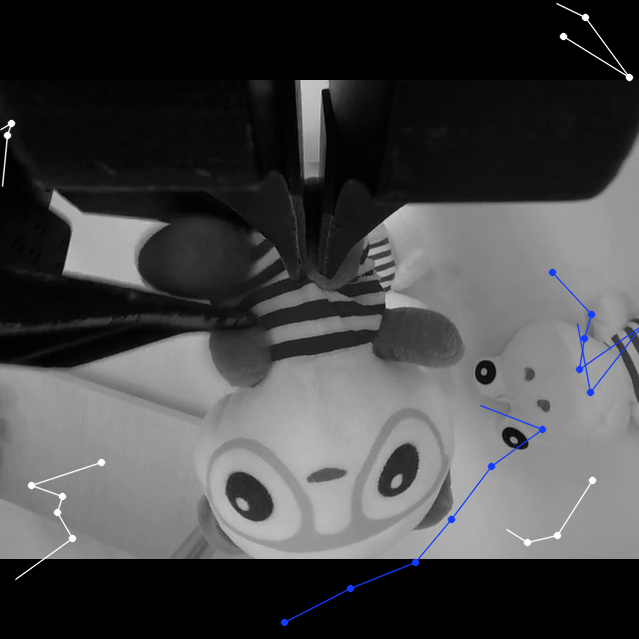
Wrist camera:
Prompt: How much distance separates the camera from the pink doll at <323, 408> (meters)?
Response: 0.134 m

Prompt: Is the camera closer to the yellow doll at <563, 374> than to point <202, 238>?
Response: nope

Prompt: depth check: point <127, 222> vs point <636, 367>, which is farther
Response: point <127, 222>

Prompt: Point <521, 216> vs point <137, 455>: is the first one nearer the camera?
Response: yep

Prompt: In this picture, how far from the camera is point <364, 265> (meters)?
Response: 0.156 m

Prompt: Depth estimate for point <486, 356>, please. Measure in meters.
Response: 0.412 m

